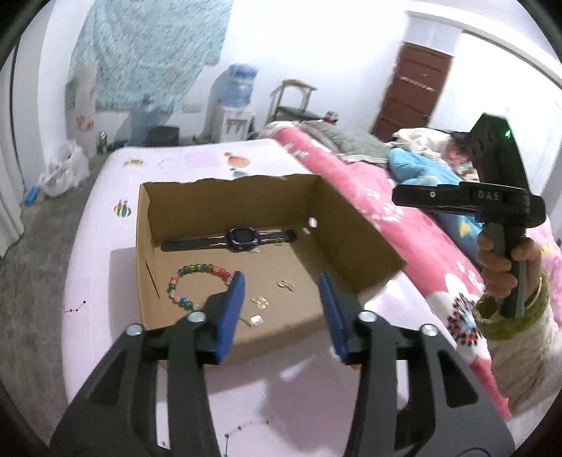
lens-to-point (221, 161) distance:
558 millimeters
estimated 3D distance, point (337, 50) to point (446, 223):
2184 millimeters
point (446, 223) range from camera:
559 millimeters
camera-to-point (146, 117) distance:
1303 millimeters
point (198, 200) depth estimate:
290 millimeters
